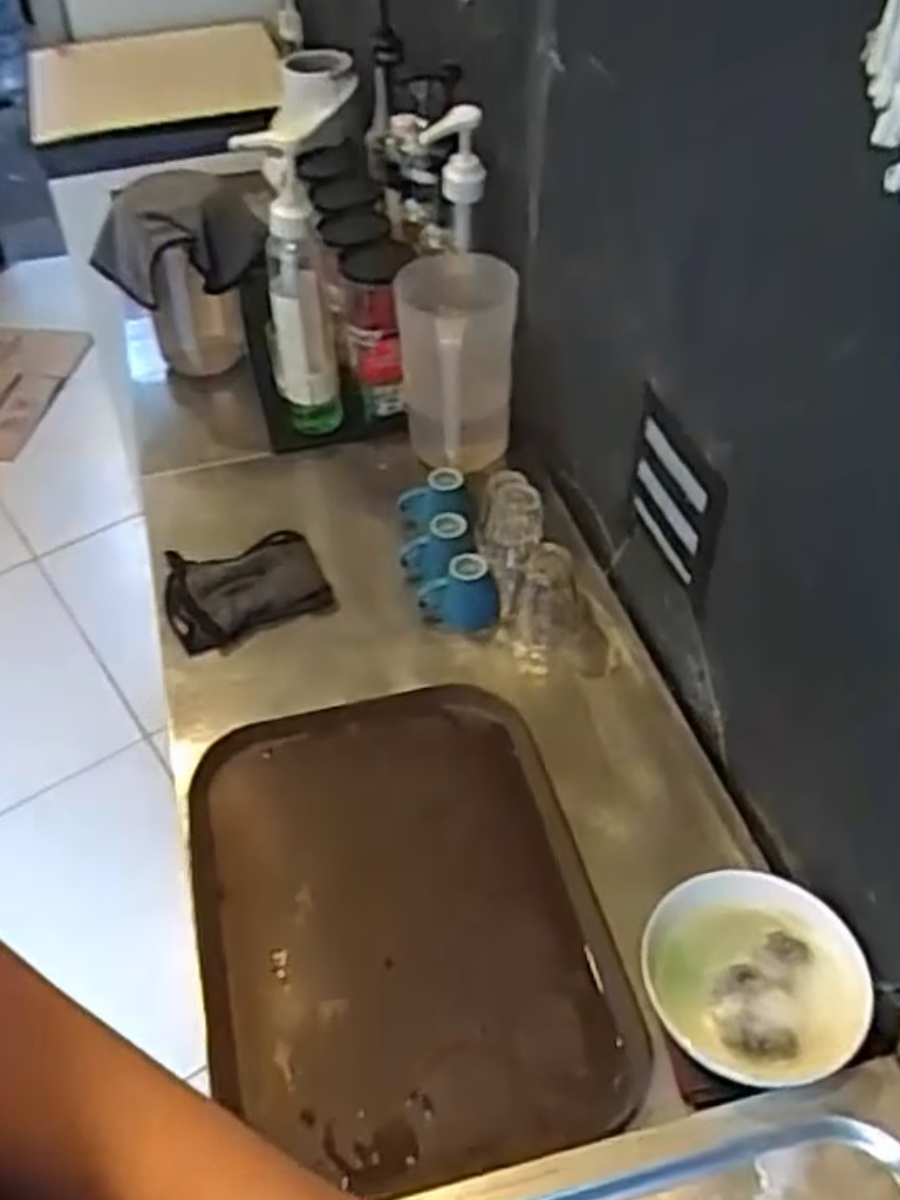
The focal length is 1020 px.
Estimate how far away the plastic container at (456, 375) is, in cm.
114.8
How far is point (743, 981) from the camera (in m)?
0.688
